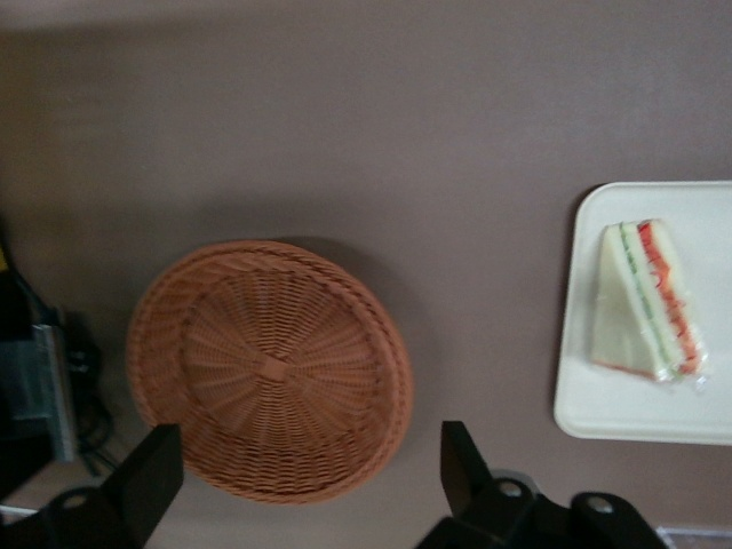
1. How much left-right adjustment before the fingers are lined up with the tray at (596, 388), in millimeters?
251 mm to the right
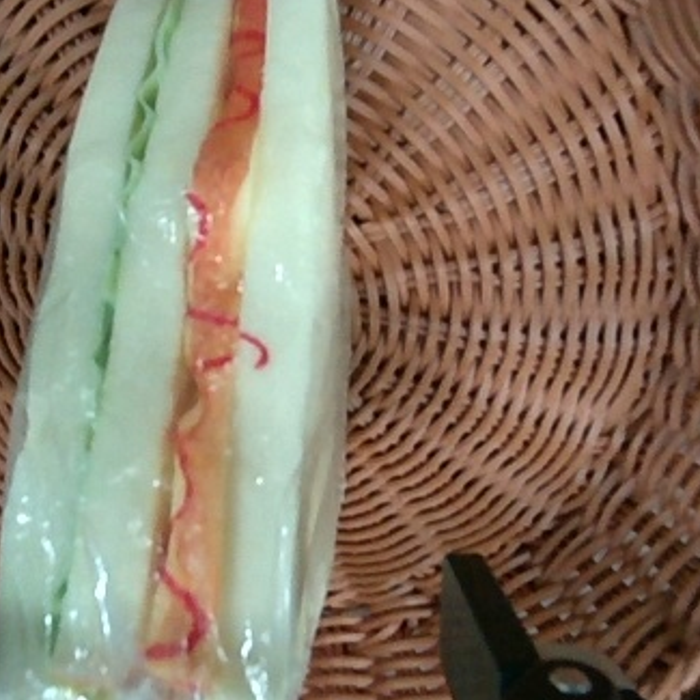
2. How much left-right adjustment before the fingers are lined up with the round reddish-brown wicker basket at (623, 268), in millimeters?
89 mm to the right
